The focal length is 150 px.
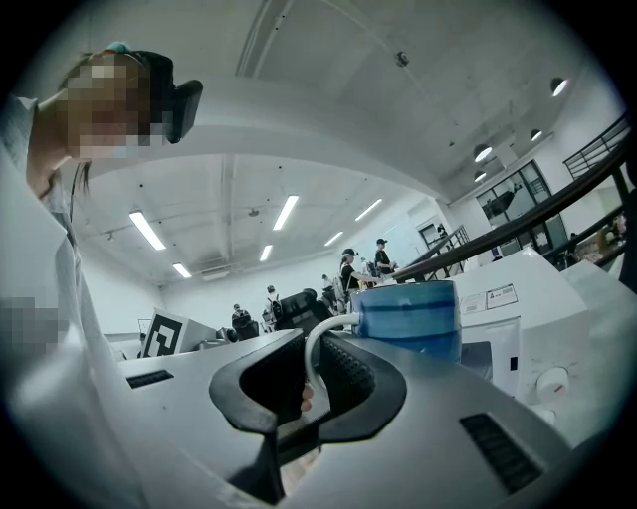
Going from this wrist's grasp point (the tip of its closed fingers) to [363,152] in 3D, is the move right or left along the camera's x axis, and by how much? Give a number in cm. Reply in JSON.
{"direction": "right", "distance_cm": 50.8}

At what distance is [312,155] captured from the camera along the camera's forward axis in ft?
3.823

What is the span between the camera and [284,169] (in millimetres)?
2775

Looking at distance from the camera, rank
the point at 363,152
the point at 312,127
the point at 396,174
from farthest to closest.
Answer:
the point at 396,174
the point at 363,152
the point at 312,127

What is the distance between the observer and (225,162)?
1926 millimetres

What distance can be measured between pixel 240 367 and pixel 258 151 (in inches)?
49.21

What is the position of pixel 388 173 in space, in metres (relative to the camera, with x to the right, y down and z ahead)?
(0.996, -1.133, 1.820)

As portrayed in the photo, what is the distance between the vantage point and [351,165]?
1464mm

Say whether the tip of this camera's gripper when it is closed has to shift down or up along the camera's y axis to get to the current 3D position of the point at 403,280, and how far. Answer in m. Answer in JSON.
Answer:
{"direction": "down", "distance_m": 0.127}

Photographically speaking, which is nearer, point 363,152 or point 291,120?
point 291,120

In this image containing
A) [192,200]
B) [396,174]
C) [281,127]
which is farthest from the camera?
[192,200]

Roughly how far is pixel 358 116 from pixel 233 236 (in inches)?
167.94

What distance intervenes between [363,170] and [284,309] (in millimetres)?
1738

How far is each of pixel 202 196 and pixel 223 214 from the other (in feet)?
2.226

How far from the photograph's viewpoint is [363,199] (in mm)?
5059

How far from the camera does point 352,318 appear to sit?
98 millimetres

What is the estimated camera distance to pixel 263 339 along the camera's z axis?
81 millimetres

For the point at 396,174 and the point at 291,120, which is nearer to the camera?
the point at 291,120

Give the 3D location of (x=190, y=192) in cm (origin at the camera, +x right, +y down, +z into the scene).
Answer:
(-227.4, -114.5, 215.2)

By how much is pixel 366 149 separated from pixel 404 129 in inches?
76.51

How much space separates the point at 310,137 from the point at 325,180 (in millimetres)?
2812

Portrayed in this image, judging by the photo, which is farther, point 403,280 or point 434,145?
point 434,145

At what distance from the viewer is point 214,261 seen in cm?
483.3

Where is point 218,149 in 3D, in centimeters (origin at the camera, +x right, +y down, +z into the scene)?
(-64.1, -69.5, 76.8)

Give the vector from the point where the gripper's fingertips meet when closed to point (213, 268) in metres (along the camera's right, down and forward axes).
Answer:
(-3.643, 0.426, 4.654)

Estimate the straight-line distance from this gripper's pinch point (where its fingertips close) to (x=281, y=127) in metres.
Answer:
1.248

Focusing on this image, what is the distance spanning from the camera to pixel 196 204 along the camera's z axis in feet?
8.072
